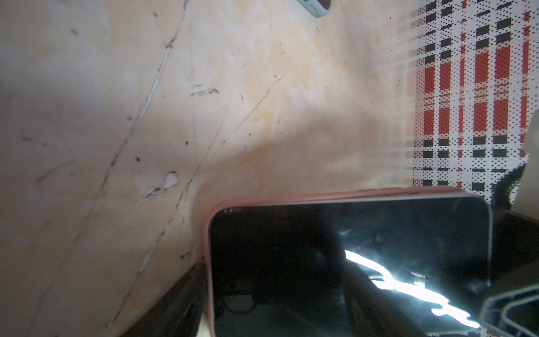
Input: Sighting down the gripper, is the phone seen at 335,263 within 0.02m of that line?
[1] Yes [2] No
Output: 2
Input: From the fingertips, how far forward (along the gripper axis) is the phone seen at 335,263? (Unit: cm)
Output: 0.7cm.
